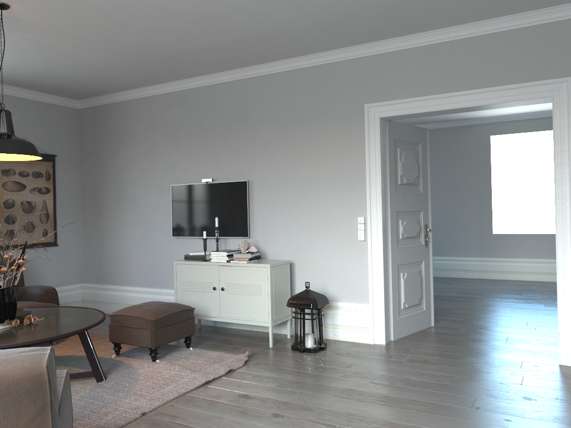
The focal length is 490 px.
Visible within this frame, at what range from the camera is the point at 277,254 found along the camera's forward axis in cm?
505

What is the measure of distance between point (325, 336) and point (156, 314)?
1.64 meters

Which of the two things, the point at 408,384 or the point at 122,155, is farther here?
the point at 122,155

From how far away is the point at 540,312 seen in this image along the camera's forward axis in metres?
5.66

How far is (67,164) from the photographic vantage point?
6.33 meters

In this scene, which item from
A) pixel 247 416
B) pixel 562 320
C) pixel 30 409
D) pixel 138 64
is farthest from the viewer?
pixel 138 64

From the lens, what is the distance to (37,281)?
5.93 meters

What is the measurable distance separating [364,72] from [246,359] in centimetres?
277

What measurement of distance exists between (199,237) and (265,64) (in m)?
1.99

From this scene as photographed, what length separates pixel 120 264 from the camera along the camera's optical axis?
243 inches

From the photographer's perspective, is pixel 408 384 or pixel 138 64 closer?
pixel 408 384

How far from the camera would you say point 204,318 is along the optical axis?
487 cm

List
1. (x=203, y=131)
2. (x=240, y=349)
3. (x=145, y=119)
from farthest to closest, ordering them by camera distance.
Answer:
(x=145, y=119) → (x=203, y=131) → (x=240, y=349)

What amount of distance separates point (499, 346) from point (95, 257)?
15.9ft

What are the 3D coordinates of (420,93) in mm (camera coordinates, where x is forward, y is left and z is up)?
(4329, -1179, 1024)

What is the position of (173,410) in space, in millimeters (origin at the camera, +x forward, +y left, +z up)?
(3110, 707, -1256)

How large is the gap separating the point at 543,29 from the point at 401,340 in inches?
114

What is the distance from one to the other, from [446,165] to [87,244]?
604 cm

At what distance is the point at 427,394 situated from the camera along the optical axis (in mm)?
3266

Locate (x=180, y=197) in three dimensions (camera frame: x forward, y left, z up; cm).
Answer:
(562, 119, 16)

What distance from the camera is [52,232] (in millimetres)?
6088

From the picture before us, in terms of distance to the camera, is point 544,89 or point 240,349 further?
point 240,349

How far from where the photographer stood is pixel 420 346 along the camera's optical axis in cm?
440
